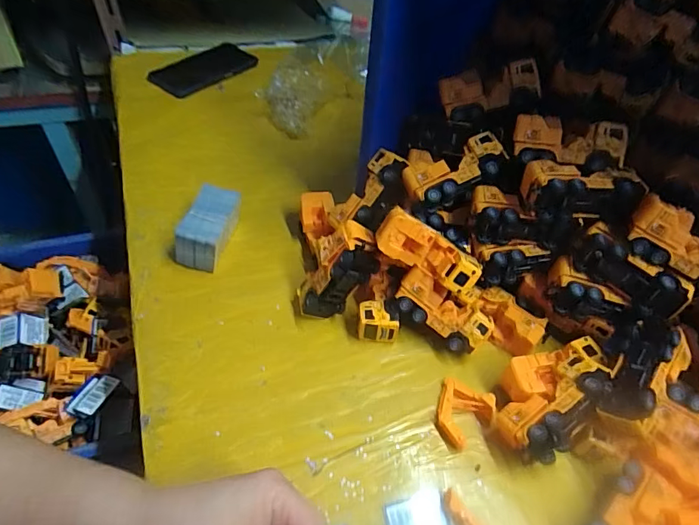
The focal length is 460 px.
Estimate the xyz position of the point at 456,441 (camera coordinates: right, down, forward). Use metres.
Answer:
(0.093, 0.155, 0.394)

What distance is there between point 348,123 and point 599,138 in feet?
1.222

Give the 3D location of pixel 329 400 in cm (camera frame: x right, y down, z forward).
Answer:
(-1.7, 12.3, 41.7)

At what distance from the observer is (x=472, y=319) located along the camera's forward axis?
426mm

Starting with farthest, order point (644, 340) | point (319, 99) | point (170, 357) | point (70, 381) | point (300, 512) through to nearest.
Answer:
1. point (319, 99)
2. point (70, 381)
3. point (170, 357)
4. point (644, 340)
5. point (300, 512)

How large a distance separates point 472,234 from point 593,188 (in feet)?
0.368

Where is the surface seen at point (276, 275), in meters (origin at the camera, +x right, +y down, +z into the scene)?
(-0.078, 0.014, 0.505)

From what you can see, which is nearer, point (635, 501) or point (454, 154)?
point (635, 501)

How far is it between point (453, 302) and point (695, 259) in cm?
20.9

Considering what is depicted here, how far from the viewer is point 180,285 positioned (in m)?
0.482

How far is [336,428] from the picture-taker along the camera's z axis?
1.309ft

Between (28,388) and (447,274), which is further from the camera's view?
(28,388)

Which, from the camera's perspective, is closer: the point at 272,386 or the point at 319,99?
the point at 272,386

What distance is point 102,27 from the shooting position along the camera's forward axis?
0.696 meters

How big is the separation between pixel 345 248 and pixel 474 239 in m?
0.126

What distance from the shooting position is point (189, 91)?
0.683m

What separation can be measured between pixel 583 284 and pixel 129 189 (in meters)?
0.502

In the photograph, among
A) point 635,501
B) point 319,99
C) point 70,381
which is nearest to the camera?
point 635,501

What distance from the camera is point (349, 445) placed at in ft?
1.281

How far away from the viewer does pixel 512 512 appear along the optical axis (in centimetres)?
36.0

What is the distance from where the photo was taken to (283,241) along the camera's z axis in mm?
535

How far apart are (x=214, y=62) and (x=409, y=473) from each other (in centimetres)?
65.0

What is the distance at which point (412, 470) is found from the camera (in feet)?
1.247
